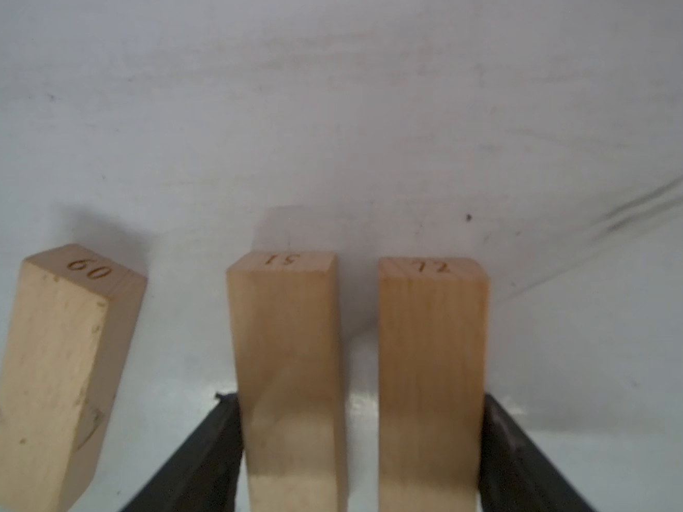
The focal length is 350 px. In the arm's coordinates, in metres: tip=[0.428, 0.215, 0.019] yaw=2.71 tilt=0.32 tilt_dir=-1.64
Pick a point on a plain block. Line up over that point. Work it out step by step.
Plain block: pixel (434, 292)
Going straight down, the gripper lands at: (351, 414)
Gap right in the image ≈ 0.019 m
Gap up in the image ≈ 0.037 m
Image right, in the arm's axes = (cos(yaw), sin(yaw)) = (cos(2.71), sin(2.71)) = (-0.908, 0.418)
Image up, in the arm's axes = (-sin(yaw), cos(yaw)) = (-0.418, -0.908)
Move = gap right * image right + gap up * image up = 0.019 * (-0.908, 0.418) + 0.037 * (-0.418, -0.908) = (-0.033, -0.026) m
Goal = tip + move = (0.428, 0.215) + (-0.033, -0.026) = (0.395, 0.189) m
Length of the move = sqrt((-0.033)^2 + (-0.026)^2) = 0.042 m
Lined up already (within 0.02 m)? 0.042 >= 0.02, so no
